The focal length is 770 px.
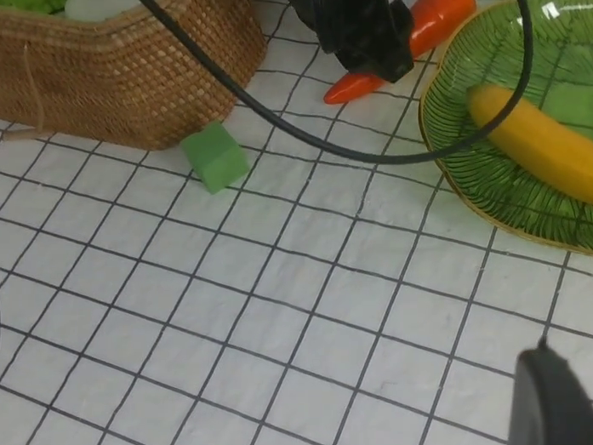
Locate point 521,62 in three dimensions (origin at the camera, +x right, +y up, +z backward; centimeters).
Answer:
(17.2, 12.2, -59.1)

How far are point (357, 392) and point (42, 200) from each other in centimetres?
31.5

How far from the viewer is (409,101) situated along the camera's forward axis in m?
0.60

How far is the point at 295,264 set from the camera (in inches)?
21.27

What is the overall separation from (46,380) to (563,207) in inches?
14.60

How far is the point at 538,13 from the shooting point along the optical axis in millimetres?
586

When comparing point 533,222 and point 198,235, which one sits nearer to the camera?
point 533,222

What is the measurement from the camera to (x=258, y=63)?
66.0cm

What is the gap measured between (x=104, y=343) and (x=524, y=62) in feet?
1.19

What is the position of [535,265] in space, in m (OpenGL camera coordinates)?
(0.154, -0.028, -0.496)

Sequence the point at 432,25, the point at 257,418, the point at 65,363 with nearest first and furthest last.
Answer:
1. the point at 257,418
2. the point at 65,363
3. the point at 432,25

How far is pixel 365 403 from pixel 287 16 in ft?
1.21

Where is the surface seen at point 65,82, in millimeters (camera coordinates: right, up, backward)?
(-176, 107, -591)

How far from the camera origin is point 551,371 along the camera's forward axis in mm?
102

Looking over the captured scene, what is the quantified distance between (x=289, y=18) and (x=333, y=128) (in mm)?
142

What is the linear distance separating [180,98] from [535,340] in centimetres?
31.4

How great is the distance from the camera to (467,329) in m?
0.48

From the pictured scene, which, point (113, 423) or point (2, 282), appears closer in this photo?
point (113, 423)

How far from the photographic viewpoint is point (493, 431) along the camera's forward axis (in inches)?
17.55

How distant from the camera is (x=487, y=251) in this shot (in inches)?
20.10

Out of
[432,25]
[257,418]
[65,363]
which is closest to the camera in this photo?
[257,418]

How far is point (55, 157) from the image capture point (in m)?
0.66
